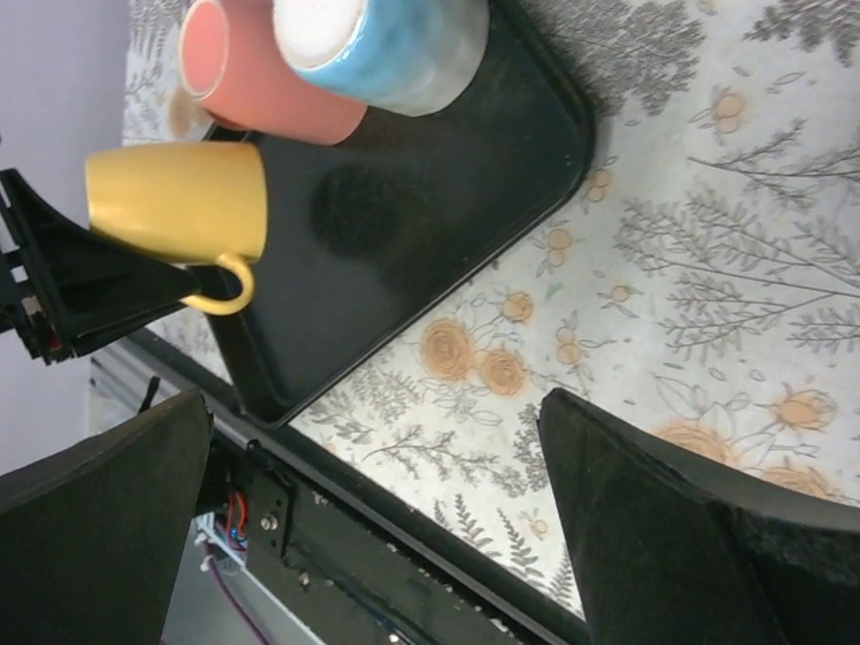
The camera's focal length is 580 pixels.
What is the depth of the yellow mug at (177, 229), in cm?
33.0
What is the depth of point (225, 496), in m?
0.524
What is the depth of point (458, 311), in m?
0.356
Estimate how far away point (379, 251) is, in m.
0.393
